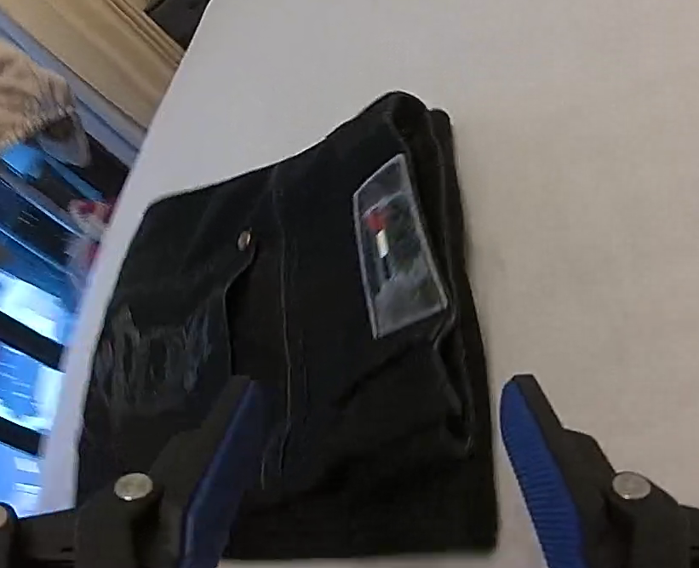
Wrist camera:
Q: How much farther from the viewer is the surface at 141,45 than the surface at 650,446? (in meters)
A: The gap is 1.58 metres.
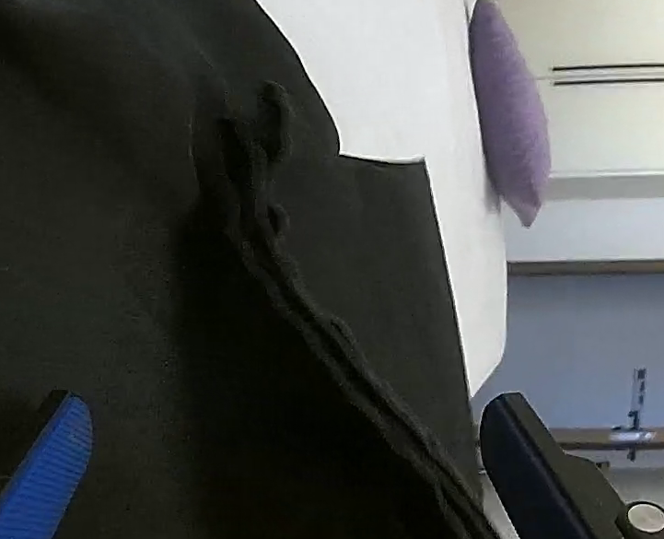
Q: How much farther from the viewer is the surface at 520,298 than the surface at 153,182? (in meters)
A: The gap is 2.99 metres.
